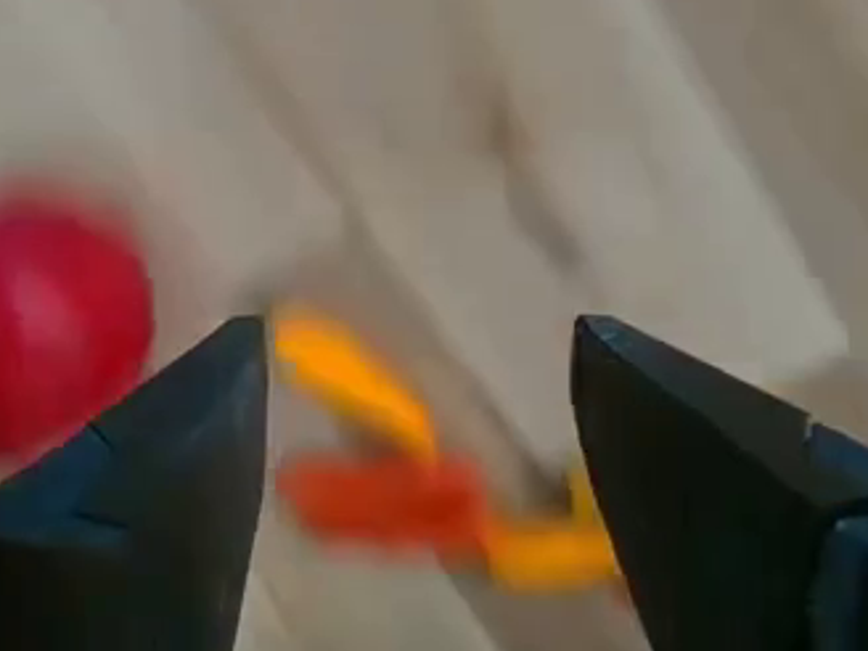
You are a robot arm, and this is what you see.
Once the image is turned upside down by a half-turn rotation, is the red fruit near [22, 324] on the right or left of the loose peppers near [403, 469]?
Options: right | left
right
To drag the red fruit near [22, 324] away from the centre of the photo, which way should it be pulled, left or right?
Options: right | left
left
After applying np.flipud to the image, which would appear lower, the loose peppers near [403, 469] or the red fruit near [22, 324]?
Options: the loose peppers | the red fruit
the red fruit
